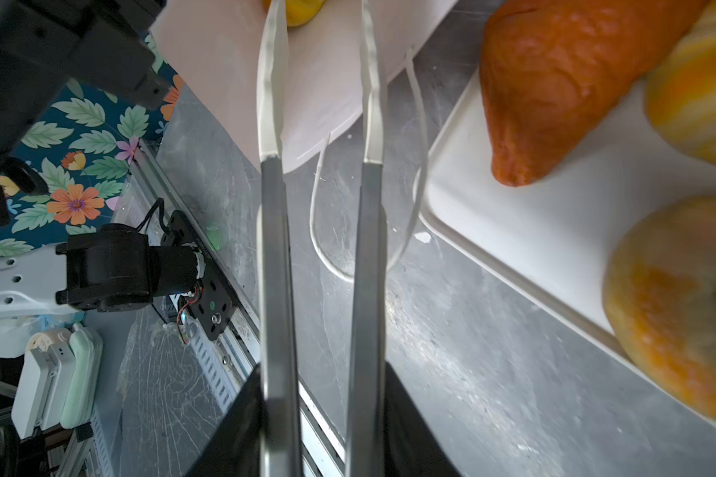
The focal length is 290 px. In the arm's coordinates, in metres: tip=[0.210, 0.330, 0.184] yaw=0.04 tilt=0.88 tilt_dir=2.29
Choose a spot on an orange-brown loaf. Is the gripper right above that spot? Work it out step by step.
Orange-brown loaf: pixel (559, 73)
Where the gripper would land: (448, 310)
Gap right in the picture ≈ 0.080 m
Gap up in the picture ≈ 0.127 m
Picture right, in the arm's axes = (cos(yaw), sin(yaw)) = (cos(0.04), sin(0.04)) = (0.999, 0.040)
Picture up, in the arm's axes = (-sin(yaw), cos(yaw)) = (-0.040, 0.999)
Move = gap right × picture right + gap up × picture up = 0.080 × (0.999, 0.040) + 0.127 × (-0.040, 0.999) = (0.075, 0.130) m
New position = tip + move = (0.210, 0.330) + (0.075, 0.130) = (0.285, 0.460) m
Distance to move = √(0.075² + 0.130²) = 0.150 m
Lined up (within 0.02 m)? 0.150 ≥ 0.02, so no
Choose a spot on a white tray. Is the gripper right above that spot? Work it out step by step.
White tray: pixel (516, 211)
Where the gripper would land: (448, 310)
Gap right in the picture ≈ 0.052 m
Gap up in the picture ≈ 0.067 m
Picture right, in the arm's axes = (cos(yaw), sin(yaw)) = (cos(0.04), sin(0.04)) = (0.999, 0.040)
Picture up, in the arm's axes = (-sin(yaw), cos(yaw)) = (-0.040, 0.999)
Move = gap right × picture right + gap up × picture up = 0.052 × (0.999, 0.040) + 0.067 × (-0.040, 0.999) = (0.049, 0.069) m
New position = tip + move = (0.210, 0.330) + (0.049, 0.069) = (0.259, 0.399) m
Distance to move = √(0.049² + 0.069²) = 0.085 m
Lined up (within 0.02 m)? 0.085 ≥ 0.02, so no
